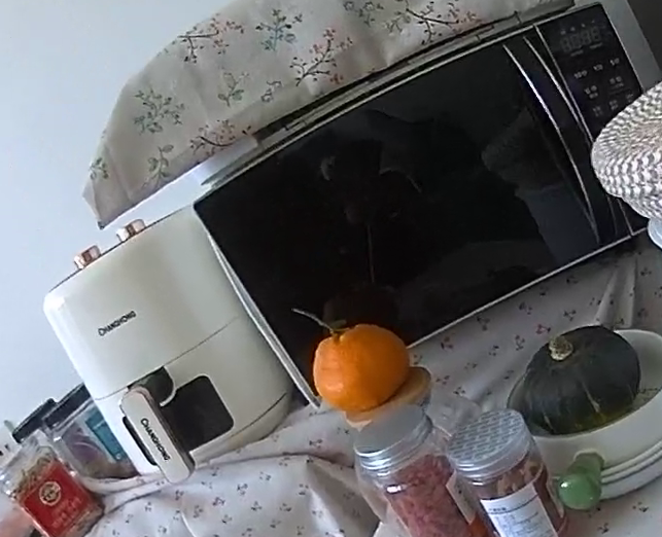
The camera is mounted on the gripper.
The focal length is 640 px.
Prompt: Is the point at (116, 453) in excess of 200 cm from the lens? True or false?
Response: false

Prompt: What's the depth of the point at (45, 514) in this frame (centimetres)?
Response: 75.3 cm

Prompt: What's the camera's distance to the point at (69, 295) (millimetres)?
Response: 708 mm

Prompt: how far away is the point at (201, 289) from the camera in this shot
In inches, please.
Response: 28.9 in

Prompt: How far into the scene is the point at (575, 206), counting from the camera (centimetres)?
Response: 61.0 cm

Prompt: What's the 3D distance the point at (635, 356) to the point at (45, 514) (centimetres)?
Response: 74.0 cm

